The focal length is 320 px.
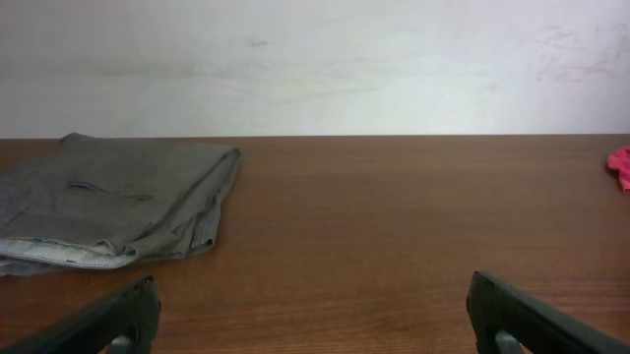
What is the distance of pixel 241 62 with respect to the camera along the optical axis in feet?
1.806

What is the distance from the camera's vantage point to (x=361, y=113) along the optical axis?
24.24 inches

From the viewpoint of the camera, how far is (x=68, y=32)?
503 mm

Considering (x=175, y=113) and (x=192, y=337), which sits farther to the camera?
(x=175, y=113)

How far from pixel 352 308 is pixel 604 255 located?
30.4 centimetres

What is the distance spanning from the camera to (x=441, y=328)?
27.5 cm

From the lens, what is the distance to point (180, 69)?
1.793 feet

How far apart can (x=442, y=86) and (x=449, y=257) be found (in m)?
0.374

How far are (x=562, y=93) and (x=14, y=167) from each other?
93.7 cm

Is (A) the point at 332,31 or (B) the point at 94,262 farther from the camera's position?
(A) the point at 332,31

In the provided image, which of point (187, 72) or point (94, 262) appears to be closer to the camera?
point (94, 262)

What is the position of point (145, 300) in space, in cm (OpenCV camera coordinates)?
(-4.8, 3.4, 8.8)

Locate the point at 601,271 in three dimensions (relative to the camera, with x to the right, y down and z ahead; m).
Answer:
(0.304, 0.100, 0.337)

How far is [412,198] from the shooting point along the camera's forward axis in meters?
0.450

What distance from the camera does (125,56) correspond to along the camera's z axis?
0.527 meters

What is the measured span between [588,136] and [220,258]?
0.775m

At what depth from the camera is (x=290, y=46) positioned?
21.46 inches

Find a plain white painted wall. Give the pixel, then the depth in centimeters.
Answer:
(325, 59), 56.0 centimeters
